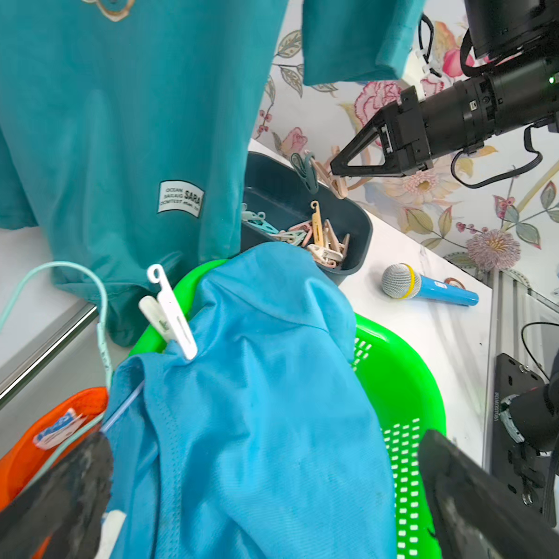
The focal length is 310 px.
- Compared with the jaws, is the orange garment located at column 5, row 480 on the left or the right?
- Left
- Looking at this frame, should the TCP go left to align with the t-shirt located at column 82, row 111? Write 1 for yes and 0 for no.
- 1
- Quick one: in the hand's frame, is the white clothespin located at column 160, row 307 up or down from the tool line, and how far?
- Down 5.2cm
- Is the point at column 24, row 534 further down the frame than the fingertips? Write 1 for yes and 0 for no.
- 1
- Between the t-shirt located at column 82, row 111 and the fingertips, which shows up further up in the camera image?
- The t-shirt located at column 82, row 111
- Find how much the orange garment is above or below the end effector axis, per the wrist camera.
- Down 7.1cm
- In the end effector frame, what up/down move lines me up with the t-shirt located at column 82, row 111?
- Up 8.2cm
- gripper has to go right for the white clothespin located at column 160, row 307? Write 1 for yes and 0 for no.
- 0
